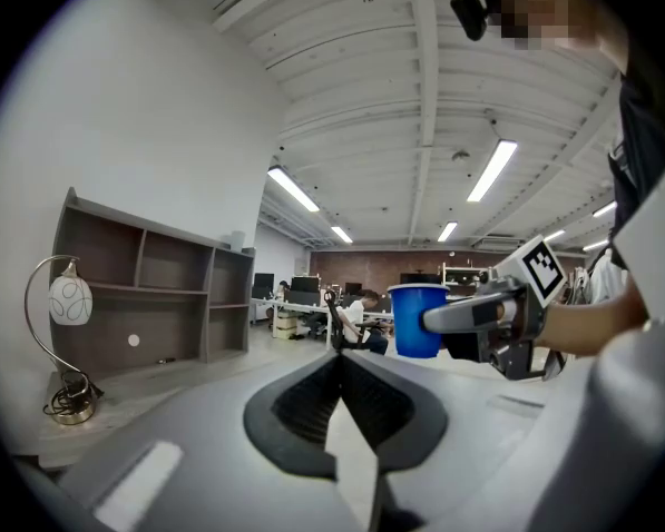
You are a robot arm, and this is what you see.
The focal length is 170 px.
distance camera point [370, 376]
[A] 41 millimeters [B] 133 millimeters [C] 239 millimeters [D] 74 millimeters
[D] 74 millimeters
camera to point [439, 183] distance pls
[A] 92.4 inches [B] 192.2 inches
[A] 92.4 inches
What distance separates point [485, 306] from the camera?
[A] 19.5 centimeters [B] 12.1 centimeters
[B] 12.1 centimeters
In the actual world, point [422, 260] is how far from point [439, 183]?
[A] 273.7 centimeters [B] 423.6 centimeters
[A] 273.7 centimeters
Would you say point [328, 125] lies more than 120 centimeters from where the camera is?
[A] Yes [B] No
[A] Yes
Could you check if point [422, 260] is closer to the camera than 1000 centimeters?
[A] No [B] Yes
[B] Yes
